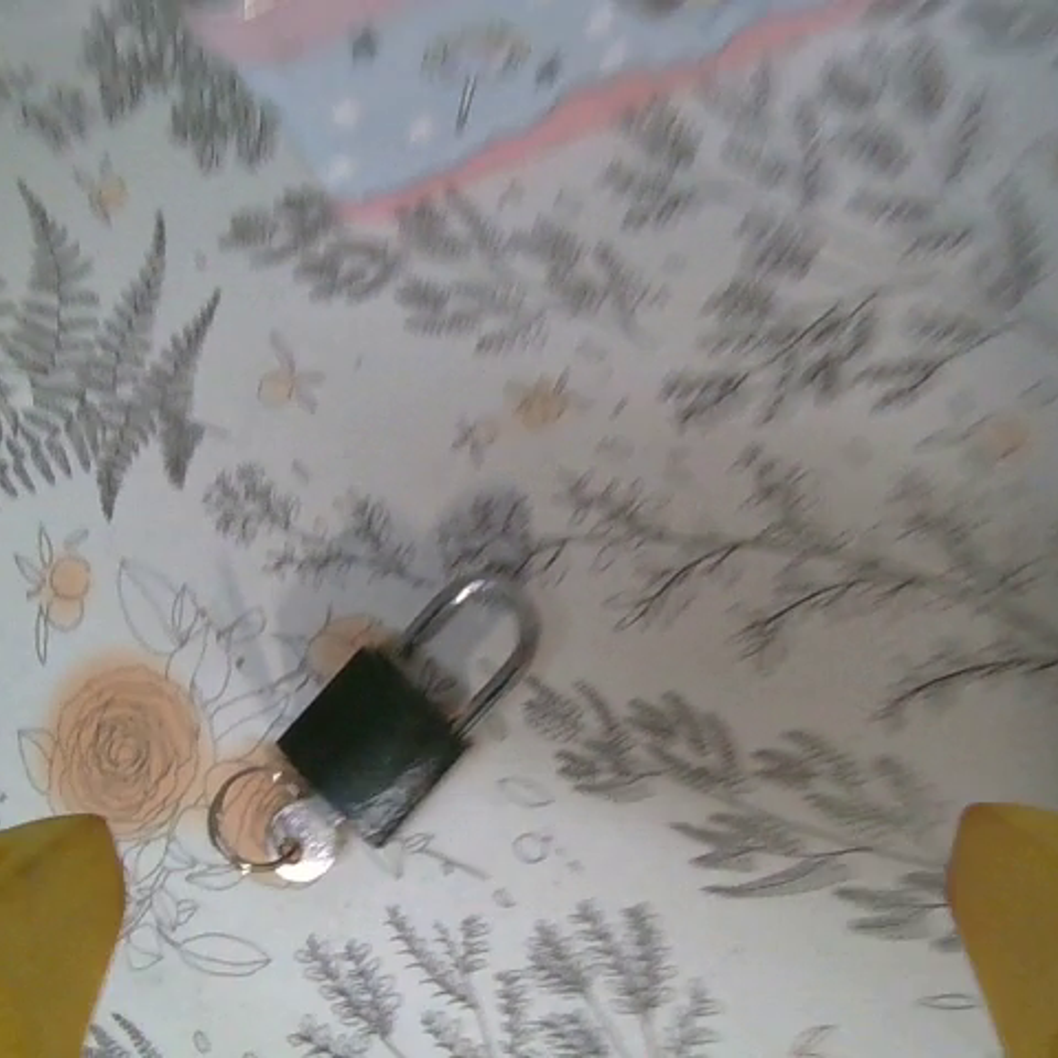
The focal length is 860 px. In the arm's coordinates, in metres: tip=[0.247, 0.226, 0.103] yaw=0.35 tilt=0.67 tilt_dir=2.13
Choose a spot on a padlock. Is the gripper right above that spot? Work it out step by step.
Padlock: pixel (371, 748)
Where the gripper would land: (601, 787)
Offset right in the picture ≈ -0.046 m
Offset up in the picture ≈ 0.009 m
Picture right, in the arm's axes = (cos(yaw), sin(yaw)) = (cos(0.35), sin(0.35)) = (0.939, 0.343)
Picture up, in the arm's axes = (-sin(yaw), cos(yaw)) = (-0.343, 0.939)
Move = offset right · picture right + offset up · picture up = -0.046 · (0.939, 0.343) + 0.009 · (-0.343, 0.939) = (-0.046, -0.007) m
New position = tip + move = (0.247, 0.226) + (-0.046, -0.007) = (0.201, 0.219) m
Distance to move = √((-0.046)² + (-0.007)²) = 0.047 m
Lined up (within 0.02 m)? 0.047 ≥ 0.02, so no
